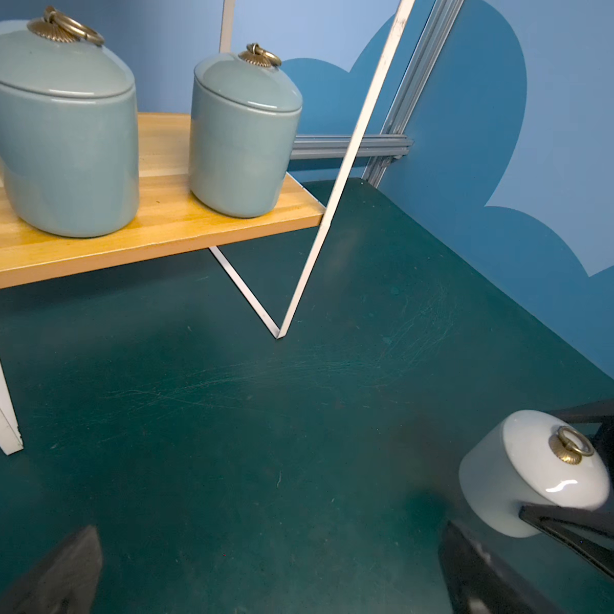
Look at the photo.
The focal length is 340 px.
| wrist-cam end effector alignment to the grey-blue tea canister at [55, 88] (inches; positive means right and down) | (-3.8, -4.4) |
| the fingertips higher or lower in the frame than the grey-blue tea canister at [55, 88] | lower |
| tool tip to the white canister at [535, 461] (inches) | 10.3 |
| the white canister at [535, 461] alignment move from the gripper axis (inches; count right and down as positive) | (7.9, 4.2) |
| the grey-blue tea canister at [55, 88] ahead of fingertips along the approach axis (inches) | 4.8 |
